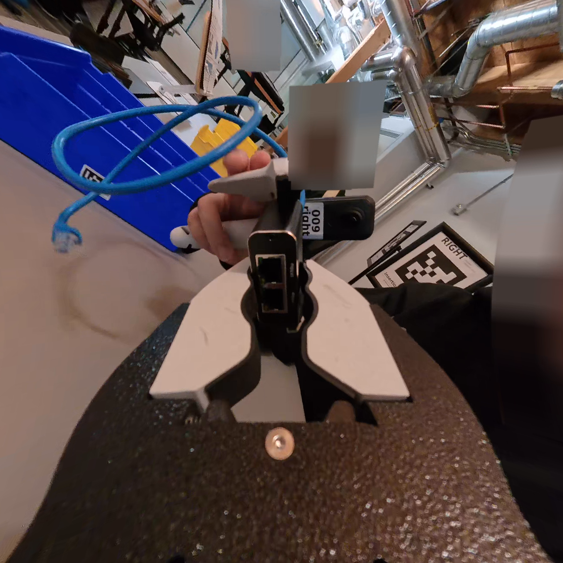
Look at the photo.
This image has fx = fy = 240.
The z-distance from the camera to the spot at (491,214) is 276.1 cm.
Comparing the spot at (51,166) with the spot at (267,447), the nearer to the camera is the spot at (267,447).
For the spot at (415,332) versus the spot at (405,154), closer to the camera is the spot at (415,332).
